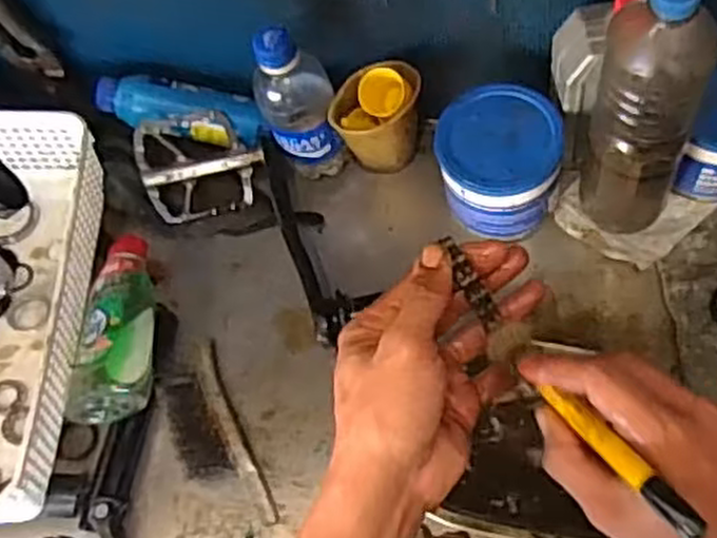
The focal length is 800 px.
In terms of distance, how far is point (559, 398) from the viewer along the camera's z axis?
0.400 meters

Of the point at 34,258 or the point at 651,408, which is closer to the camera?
the point at 651,408

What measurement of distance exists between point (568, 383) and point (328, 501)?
128 millimetres

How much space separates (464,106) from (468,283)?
0.786 feet

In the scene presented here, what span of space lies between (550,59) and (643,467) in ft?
1.299

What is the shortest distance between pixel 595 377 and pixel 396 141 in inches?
14.63

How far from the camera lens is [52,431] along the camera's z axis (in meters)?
0.650

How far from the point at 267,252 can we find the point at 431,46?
231mm

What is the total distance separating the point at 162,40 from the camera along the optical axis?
703mm

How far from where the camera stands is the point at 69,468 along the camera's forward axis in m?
0.690

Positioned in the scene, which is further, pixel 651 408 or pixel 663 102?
pixel 663 102

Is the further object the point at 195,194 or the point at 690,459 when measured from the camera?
the point at 195,194

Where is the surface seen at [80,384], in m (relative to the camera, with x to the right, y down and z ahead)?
(-0.209, 0.088, 0.666)

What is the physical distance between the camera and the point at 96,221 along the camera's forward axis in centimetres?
76.0

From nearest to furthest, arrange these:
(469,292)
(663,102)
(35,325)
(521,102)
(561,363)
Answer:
(561,363) < (469,292) < (663,102) < (521,102) < (35,325)

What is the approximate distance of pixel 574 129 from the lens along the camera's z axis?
0.668m

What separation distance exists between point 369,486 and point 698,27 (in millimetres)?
340

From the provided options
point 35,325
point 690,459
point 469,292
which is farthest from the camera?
point 35,325

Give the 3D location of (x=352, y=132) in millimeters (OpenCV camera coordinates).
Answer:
(-3, -116, 688)

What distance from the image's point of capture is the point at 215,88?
74.1 centimetres

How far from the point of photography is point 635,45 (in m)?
0.490

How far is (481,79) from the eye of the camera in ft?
2.243

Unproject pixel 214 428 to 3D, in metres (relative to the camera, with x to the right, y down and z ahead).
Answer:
(-0.108, 0.124, 0.657)
